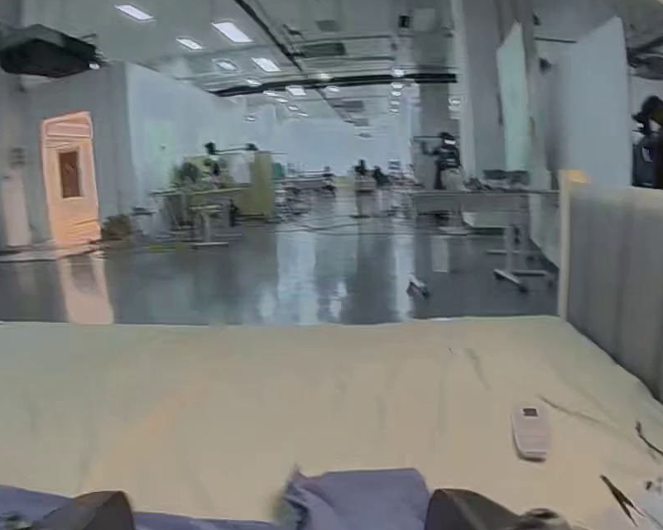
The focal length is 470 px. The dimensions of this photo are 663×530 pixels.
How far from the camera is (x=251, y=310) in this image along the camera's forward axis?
3250mm

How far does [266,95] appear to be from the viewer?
727.6 centimetres

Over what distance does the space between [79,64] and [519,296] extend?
7155 millimetres

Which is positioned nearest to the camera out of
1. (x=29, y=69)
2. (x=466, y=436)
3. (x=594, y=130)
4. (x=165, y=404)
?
(x=466, y=436)

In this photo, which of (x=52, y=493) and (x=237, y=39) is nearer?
(x=52, y=493)

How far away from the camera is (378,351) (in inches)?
40.17

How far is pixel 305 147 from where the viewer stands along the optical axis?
734.9cm

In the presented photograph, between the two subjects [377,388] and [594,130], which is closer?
[377,388]

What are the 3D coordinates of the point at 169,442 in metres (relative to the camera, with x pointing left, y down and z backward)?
(0.247, 0.274, -0.658)

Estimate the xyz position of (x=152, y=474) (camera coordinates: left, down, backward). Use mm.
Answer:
(244, 289, -573)

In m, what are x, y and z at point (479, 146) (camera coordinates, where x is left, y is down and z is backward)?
(-1.922, -1.529, -5.797)

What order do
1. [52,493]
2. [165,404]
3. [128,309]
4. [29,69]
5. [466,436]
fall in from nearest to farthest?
[52,493], [466,436], [165,404], [128,309], [29,69]

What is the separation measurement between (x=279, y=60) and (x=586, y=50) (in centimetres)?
553.9

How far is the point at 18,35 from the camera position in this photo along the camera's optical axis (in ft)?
17.718

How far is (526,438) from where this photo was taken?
2.077 feet

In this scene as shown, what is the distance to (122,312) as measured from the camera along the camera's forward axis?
10.907 feet

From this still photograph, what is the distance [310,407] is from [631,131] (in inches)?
99.96

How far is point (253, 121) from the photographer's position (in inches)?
289.73

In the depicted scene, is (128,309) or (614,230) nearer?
(614,230)

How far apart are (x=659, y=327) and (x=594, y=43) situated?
8.822 ft

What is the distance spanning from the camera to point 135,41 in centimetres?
681.8

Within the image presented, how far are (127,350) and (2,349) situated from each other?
15.92 inches

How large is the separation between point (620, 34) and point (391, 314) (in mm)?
2246
